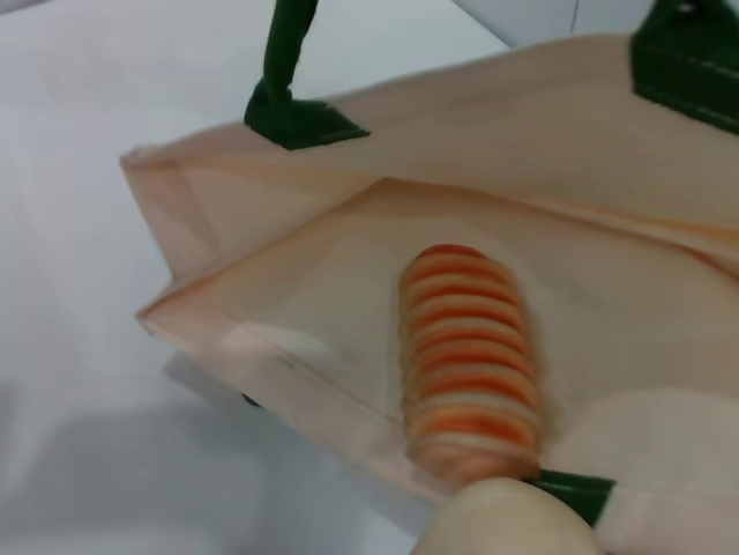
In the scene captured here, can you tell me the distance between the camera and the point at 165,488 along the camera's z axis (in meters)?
0.344

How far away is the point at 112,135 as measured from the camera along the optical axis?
1.731ft

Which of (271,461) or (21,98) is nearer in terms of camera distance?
(271,461)

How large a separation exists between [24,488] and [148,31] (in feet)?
1.385

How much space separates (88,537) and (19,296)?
0.551 feet

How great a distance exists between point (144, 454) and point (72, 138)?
0.280 meters

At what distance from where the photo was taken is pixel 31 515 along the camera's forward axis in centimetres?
33.8

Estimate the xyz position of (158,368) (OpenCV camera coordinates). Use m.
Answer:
(-0.121, 0.049, 0.390)

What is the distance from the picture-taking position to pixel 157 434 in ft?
1.192

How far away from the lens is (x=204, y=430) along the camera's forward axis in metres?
0.363

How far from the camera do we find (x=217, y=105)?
0.549 metres

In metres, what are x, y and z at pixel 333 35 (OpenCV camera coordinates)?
(-0.038, -0.212, 0.613)

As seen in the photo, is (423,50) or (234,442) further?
(423,50)

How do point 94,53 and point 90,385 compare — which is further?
point 94,53

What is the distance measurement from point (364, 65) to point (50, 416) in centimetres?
36.4

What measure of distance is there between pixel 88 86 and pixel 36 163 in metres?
0.096

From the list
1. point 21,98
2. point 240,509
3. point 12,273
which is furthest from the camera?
point 21,98

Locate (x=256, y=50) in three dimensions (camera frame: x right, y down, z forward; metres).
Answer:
(-0.102, -0.195, 0.599)

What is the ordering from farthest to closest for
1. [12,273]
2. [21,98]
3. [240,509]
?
1. [21,98]
2. [12,273]
3. [240,509]

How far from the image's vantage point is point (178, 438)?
361 millimetres

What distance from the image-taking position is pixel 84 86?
570 mm

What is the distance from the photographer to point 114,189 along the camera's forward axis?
48.9cm

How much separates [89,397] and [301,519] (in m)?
0.138
